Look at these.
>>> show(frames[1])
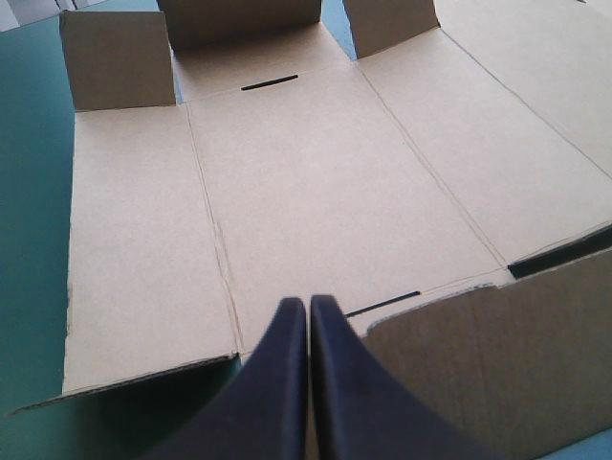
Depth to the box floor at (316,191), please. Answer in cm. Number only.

37.1

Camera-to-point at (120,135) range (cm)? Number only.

44.4

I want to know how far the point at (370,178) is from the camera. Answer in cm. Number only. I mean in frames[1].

37.4

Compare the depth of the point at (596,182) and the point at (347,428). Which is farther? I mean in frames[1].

point at (596,182)

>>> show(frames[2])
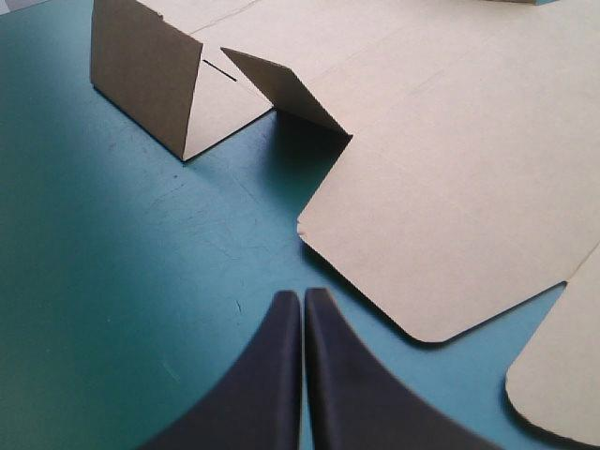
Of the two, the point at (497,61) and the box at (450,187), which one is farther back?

point at (497,61)

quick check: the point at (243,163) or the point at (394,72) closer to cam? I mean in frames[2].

point at (243,163)

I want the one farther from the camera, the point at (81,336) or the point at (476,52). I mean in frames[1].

point at (476,52)

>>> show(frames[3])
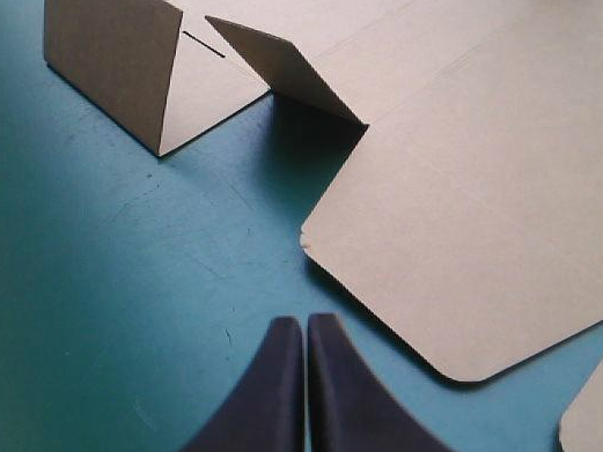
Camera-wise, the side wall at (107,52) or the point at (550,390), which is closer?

point at (550,390)

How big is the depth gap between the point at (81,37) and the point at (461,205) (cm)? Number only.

9.7

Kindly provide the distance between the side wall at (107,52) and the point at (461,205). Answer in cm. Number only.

27.3

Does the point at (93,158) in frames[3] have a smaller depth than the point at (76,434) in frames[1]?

no

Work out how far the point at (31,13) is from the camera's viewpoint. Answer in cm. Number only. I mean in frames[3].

53.6

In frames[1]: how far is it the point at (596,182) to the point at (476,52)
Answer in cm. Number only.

19.7

